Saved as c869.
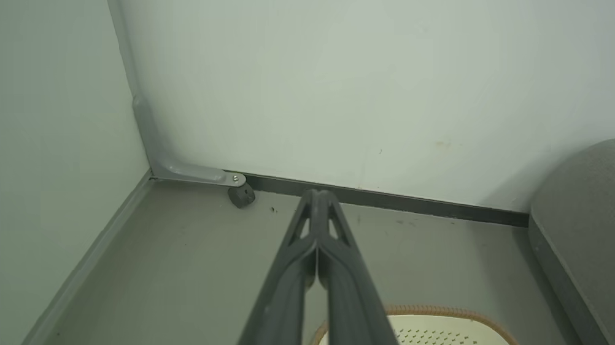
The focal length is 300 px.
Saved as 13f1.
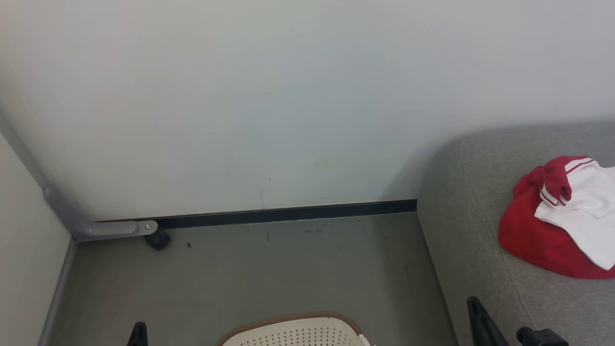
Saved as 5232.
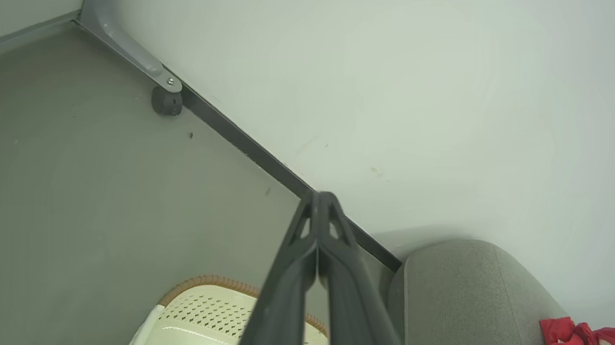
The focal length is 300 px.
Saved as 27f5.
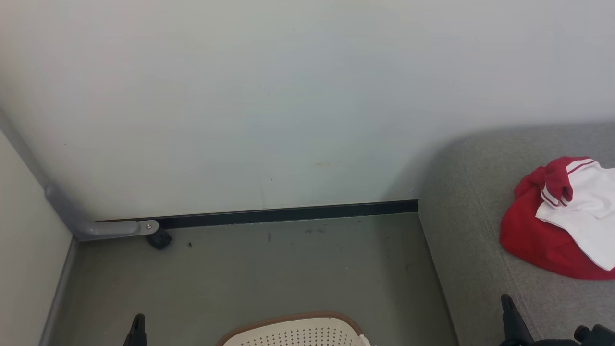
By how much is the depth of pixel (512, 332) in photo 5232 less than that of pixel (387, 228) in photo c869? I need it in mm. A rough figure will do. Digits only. 219
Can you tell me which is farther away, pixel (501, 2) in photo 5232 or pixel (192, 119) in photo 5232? pixel (192, 119) in photo 5232
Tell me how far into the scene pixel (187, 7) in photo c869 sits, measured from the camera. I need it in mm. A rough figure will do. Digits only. 517
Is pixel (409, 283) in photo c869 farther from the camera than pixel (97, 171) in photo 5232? yep
